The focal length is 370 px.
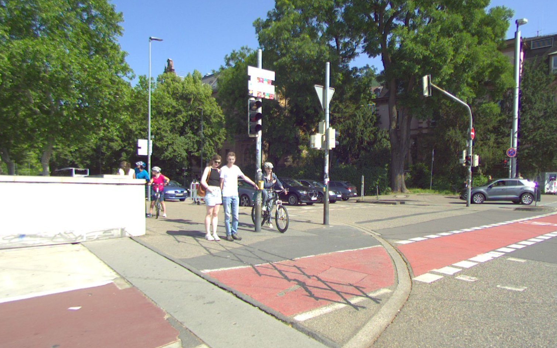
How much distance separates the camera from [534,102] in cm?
2851

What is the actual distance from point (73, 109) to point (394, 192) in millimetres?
26660

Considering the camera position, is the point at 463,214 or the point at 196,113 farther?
the point at 196,113

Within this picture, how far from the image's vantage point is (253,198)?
7.97m

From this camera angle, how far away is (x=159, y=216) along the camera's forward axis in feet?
39.8

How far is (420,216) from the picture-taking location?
14028 millimetres

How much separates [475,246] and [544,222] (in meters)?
6.72

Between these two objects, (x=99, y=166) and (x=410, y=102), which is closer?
(x=410, y=102)

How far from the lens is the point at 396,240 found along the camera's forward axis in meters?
8.65

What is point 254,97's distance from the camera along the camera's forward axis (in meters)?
8.90

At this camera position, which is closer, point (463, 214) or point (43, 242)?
point (43, 242)

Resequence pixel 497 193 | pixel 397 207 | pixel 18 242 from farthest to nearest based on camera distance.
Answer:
pixel 497 193 → pixel 397 207 → pixel 18 242

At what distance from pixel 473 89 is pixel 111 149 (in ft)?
160

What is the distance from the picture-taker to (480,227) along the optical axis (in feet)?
36.3

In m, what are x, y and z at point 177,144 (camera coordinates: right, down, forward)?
(-12.42, -3.48, 44.95)

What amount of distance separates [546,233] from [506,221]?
2.82m

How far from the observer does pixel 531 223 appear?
12146 millimetres

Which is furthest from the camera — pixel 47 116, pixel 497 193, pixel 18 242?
pixel 47 116

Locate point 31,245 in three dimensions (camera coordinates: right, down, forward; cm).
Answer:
(-406, 113, 598)

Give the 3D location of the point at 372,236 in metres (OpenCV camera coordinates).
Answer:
(2.37, 1.52, 9.27)

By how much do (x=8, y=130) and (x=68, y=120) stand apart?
305 inches

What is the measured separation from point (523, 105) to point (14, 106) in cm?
4390

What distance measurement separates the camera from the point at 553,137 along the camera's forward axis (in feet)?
88.3
